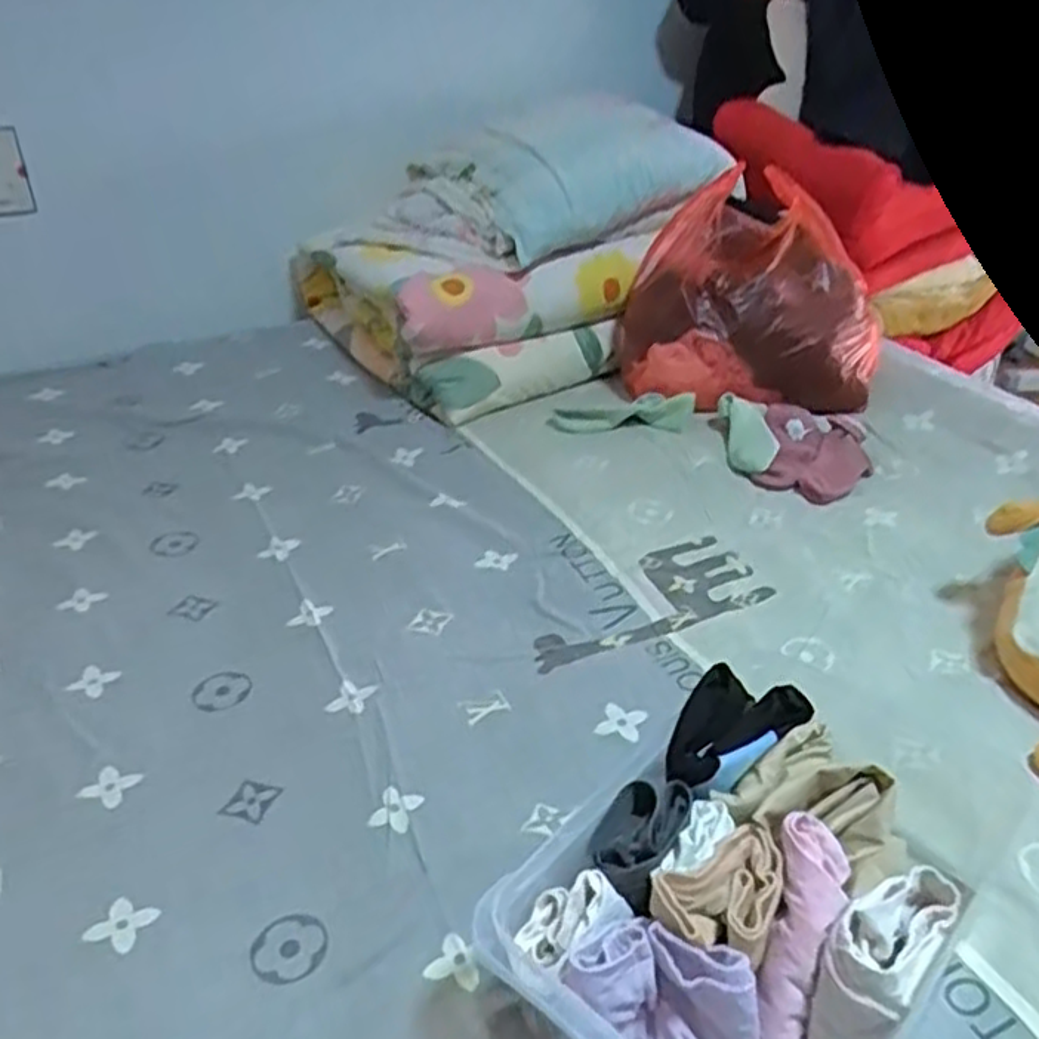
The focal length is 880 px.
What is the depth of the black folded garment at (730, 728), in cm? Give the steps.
Edges: (673, 781), (785, 684)
Actual size ≈ 10.8 cm
Size in pixels = sqrt((785 - 673)^2 + (781 - 684)^2) = 148 px
Depth = focal length * actual size / size in pixels = 880 * 10.8 / 148 = 64.2 cm
